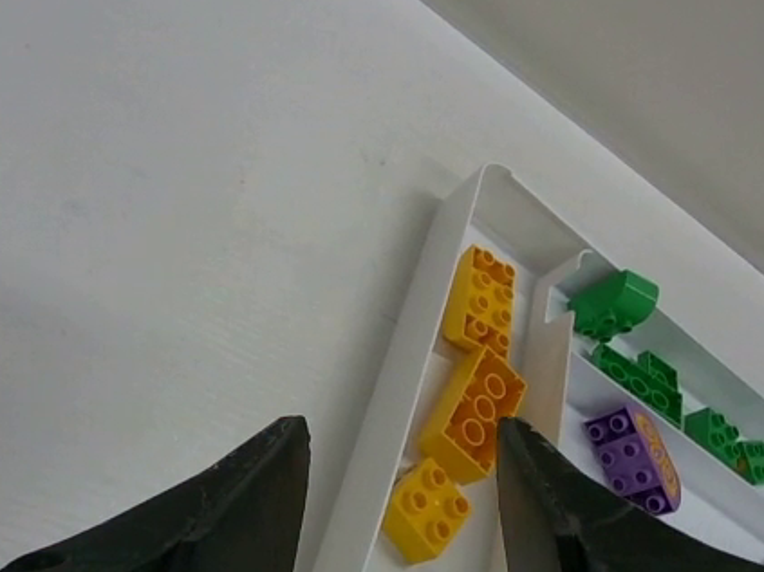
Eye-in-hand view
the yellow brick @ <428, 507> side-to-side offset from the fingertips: 2 millimetres to the right
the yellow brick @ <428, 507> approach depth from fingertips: 56 millimetres
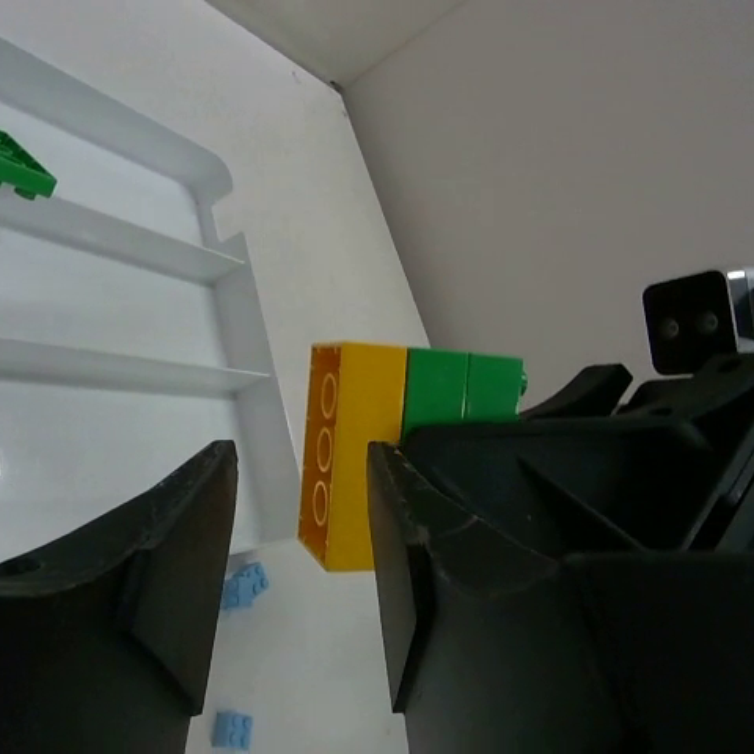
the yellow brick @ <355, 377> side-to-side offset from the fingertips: 12 millimetres to the right
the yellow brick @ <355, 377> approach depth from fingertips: 27 millimetres
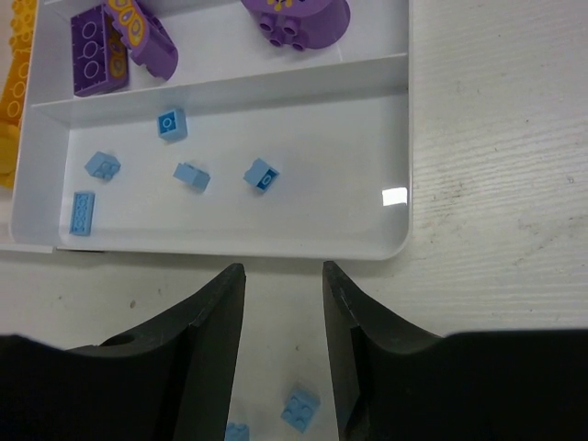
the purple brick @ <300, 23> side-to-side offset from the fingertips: 9 millimetres to the right
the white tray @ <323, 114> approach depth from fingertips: 112 millimetres
